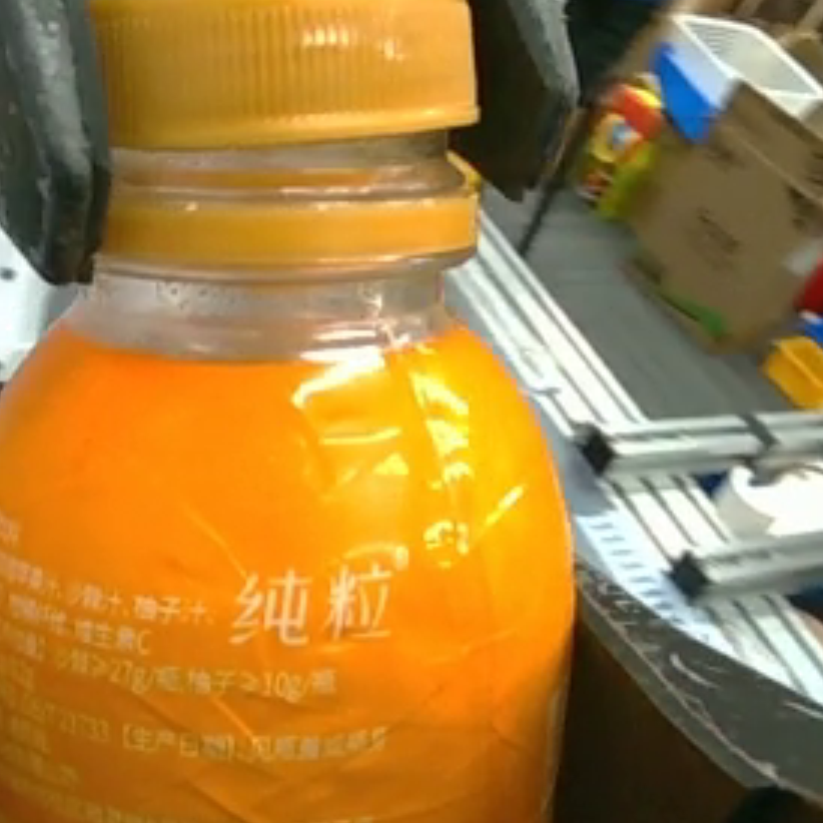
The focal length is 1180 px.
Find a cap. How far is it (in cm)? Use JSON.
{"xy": [352, 55], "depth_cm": 8.8}
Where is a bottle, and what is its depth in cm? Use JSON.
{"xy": [259, 539], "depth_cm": 9.4}
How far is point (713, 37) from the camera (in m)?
2.97
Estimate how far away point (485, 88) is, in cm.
11.2
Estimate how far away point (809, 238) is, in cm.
252.0
